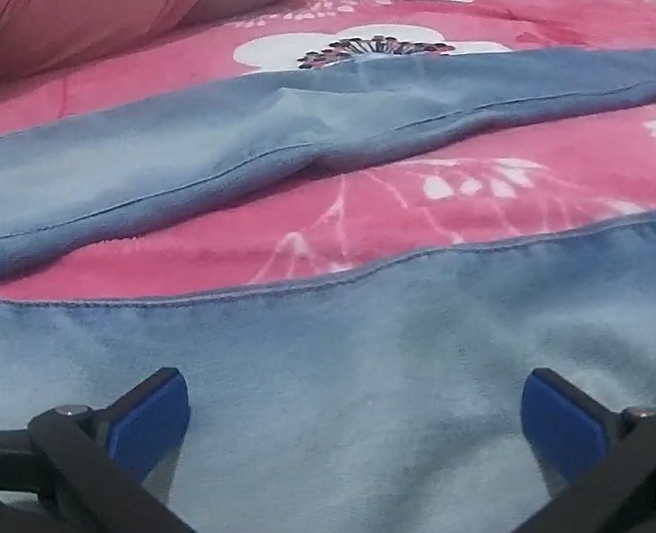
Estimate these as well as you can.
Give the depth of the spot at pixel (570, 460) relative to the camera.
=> 112 mm
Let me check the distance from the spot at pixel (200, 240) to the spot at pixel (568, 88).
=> 269 mm
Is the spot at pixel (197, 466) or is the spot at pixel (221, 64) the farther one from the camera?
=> the spot at pixel (221, 64)
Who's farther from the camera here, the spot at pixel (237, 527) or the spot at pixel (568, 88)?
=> the spot at pixel (568, 88)
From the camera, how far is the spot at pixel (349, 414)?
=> 146 mm
